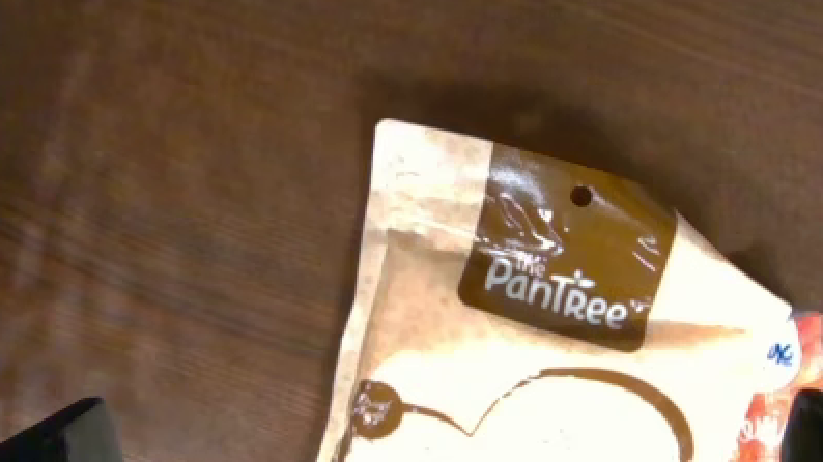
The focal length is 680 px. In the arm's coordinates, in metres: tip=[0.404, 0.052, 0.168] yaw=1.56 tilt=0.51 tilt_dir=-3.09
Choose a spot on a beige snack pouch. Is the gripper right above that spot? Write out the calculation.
Beige snack pouch: pixel (558, 334)
Going straight down, the gripper lands at: (467, 307)
Offset right in the image: about 0.033 m
Offset up in the image: about -0.009 m
Image right, in the arm's axes = (cos(yaw), sin(yaw)) = (cos(1.56), sin(1.56)) = (0.011, 1.000)
Image up, in the arm's axes = (-sin(yaw), cos(yaw)) = (-1.000, 0.011)
Move = offset right * image right + offset up * image up = 0.033 * (0.011, 1.000) + (-0.009) * (-1.000, 0.011) = (0.009, 0.033) m
Target = tip + move = (0.404, 0.052) + (0.009, 0.033) = (0.413, 0.085) m
Length of the move = sqrt(0.009^2 + 0.033^2) = 0.034 m
Lined up (within 0.02 m)? 0.034 >= 0.02, so no
